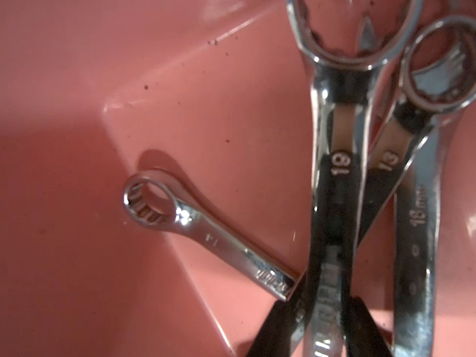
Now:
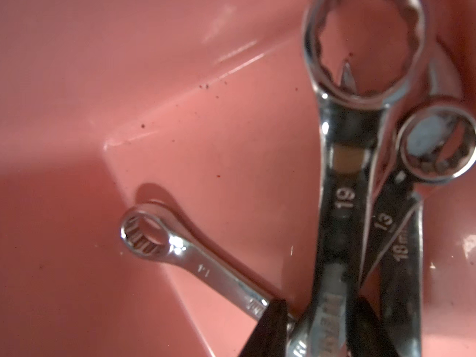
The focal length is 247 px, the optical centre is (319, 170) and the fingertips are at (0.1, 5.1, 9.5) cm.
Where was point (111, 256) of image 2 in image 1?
[114, 226]
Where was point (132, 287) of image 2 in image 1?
[137, 257]
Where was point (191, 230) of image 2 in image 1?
[197, 198]
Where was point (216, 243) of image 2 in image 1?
[224, 212]
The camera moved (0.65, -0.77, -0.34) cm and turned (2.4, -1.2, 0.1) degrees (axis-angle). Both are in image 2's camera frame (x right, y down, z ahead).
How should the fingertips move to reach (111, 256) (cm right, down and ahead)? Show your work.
Match in image 1: (114, 226)
Lens distortion: small, but non-square pixels can throw off triangulation
Estimated depth ≈ 9.0 cm
Right of the camera ≈ -7.6 cm
Down from the camera ≈ 2.9 cm
Offset = (right, down, depth) − fingertips = (-7.6, 2.9, 9.0) − (0.1, 5.1, 9.5) = (-7.7, -2.2, -0.5) cm
Between the fingers? no
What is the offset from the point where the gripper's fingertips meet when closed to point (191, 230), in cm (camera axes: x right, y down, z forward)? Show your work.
Match in image 1: (197, 198)
Lens distortion: small, but non-square pixels can throw off triangulation
Estimated depth ≈ 9.8 cm
Right of the camera ≈ -5.1 cm
Down from the camera ≈ 2.2 cm
Offset = (right, down, depth) − fingertips = (-5.1, 2.2, 9.8) − (0.1, 5.1, 9.5) = (-5.2, -2.9, 0.3) cm
Between the fingers? no
